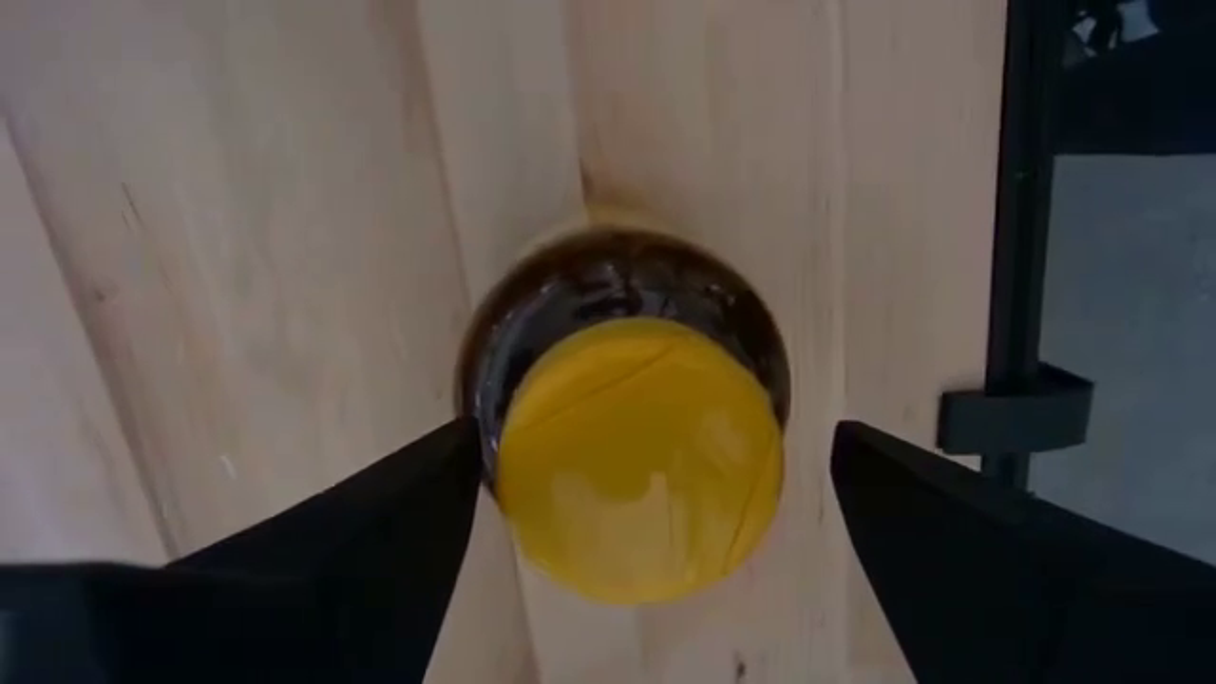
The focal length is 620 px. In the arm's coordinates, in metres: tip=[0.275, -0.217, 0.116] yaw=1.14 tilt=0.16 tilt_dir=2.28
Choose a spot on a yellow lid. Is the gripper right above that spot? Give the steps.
Yellow lid: pixel (637, 456)
Spot straight below the gripper: (668, 454)
Error right in the image ≈ -0.007 m
Error up in the image ≈ 0.006 m
Image right, in the arm's axes = (cos(yaw), sin(yaw)) = (cos(1.14), sin(1.14)) = (0.418, 0.909)
Image up, in the arm's axes = (-sin(yaw), cos(yaw)) = (-0.909, 0.418)
Move = error right · image right + error up · image up = -0.007 · (0.418, 0.909) + 0.006 · (-0.909, 0.418) = (-0.008, -0.004) m
Target = tip + move = (0.275, -0.217) + (-0.008, -0.004) = (0.267, -0.221) m
Distance to move = √((-0.008)² + (-0.004)²) = 0.009 m
Lined up (within 0.02 m)? 0.009 < 0.02, so yes
